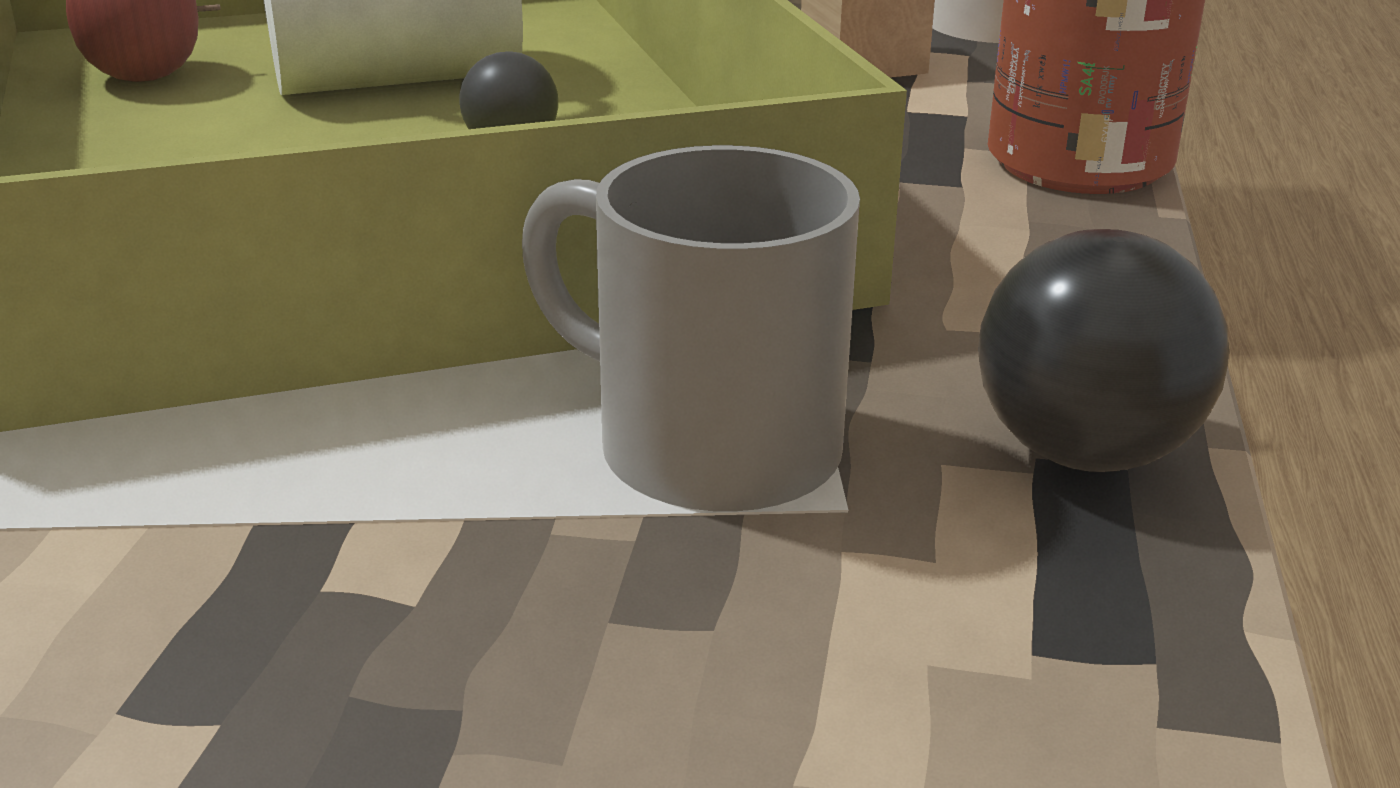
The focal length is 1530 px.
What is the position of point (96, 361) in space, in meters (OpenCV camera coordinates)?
(-0.173, -0.009, 0.439)

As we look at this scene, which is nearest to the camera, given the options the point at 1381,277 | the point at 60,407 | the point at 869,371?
the point at 60,407

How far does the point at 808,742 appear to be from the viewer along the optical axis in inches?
13.15

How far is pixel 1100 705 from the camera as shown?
0.345m

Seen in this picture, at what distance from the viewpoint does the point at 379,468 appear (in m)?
0.425

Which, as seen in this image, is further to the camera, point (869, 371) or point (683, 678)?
point (869, 371)

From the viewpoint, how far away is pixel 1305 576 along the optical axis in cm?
163.3

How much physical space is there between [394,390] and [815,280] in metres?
0.148

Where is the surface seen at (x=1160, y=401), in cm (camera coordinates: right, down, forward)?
(11.8, 0.2, 39.1)

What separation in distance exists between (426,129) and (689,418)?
30.0cm

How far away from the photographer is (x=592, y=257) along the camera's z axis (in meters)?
0.472

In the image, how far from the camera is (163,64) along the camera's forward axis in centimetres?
67.8

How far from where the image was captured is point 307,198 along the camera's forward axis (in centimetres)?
43.5

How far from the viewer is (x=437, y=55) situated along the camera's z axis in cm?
66.9

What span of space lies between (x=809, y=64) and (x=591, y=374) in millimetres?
148

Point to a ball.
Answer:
[507,92]

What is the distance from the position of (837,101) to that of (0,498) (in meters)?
0.267

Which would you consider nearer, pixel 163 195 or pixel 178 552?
pixel 178 552
